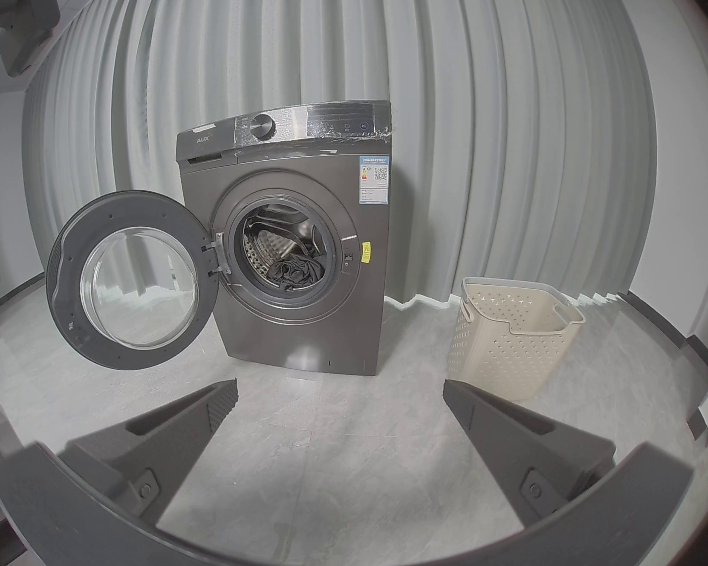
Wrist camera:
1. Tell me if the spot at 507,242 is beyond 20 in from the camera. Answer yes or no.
yes
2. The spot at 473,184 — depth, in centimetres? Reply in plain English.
From where the picture was taken, the spot at 473,184 is about 92.4 cm away.
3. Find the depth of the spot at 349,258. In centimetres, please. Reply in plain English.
The spot at 349,258 sits 57.3 cm from the camera.
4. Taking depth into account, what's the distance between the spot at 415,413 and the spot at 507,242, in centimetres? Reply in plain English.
The spot at 415,413 and the spot at 507,242 are 95.5 cm apart.
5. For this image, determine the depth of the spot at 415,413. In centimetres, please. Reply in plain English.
Measured from the camera, the spot at 415,413 is 65.3 cm away.
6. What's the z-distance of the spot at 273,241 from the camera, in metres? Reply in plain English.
In this image, the depth of the spot at 273,241 is roughly 0.877 m.
